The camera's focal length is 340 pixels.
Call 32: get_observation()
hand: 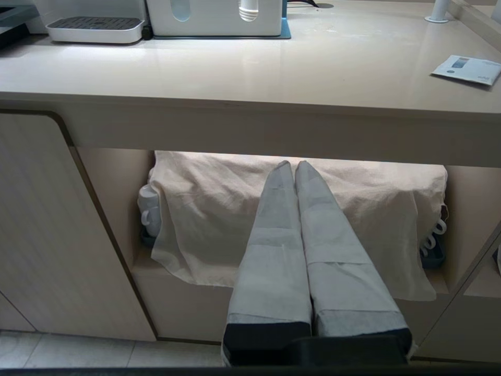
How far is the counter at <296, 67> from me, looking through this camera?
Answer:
About 61.0 cm
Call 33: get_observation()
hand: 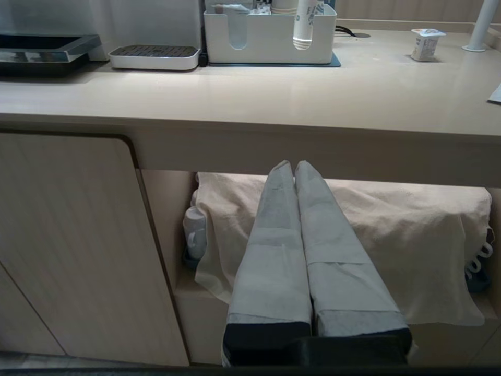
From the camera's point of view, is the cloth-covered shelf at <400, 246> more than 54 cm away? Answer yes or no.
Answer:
Yes
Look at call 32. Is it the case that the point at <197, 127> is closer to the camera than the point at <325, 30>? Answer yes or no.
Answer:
Yes
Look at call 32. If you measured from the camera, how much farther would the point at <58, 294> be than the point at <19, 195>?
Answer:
About 25.8 cm
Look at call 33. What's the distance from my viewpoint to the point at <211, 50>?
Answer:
About 74.4 cm
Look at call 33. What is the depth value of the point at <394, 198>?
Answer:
About 83.1 cm
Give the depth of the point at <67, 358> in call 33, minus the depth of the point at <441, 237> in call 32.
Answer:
31.2 cm
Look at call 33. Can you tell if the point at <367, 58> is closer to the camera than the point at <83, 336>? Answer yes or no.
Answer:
Yes
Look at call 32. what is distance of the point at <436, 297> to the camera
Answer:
About 81.4 cm
